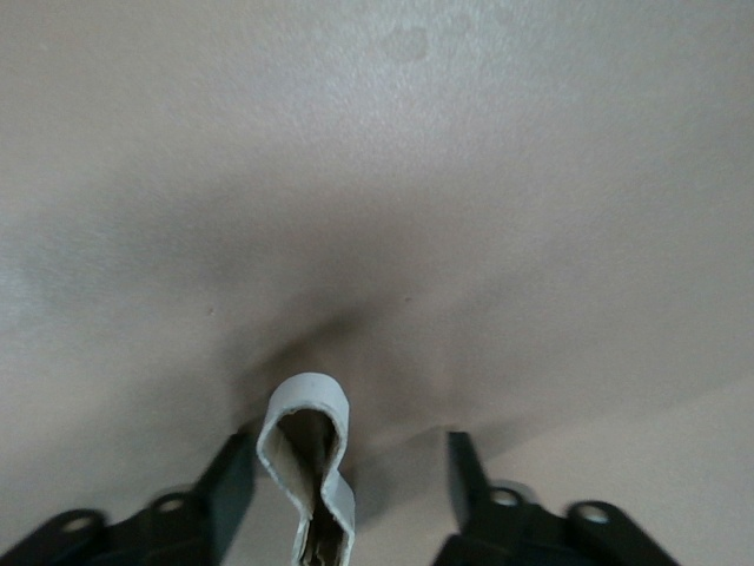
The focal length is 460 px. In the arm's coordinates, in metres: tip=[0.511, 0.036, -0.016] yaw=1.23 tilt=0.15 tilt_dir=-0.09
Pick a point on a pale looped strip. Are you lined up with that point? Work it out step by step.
Pale looped strip: pixel (310, 460)
Spot straight below the gripper: (349, 450)
Gap right in the picture ≈ -0.013 m
Gap up in the picture ≈ 0.004 m
Picture right, in the arm's axes = (cos(yaw), sin(yaw)) = (cos(1.23), sin(1.23)) = (0.334, 0.942)
Picture up, in the arm's axes = (-sin(yaw), cos(yaw)) = (-0.942, 0.334)
Move = gap right × picture right + gap up × picture up = -0.013 × (0.334, 0.942) + 0.004 × (-0.942, 0.334) = (-0.008, -0.011) m
Goal = tip + move = (0.511, 0.036) + (-0.008, -0.011) = (0.503, 0.025) m
Distance to move = √((-0.008)² + (-0.011)²) = 0.014 m
Lined up (within 0.02 m)? 0.014 < 0.02, so yes
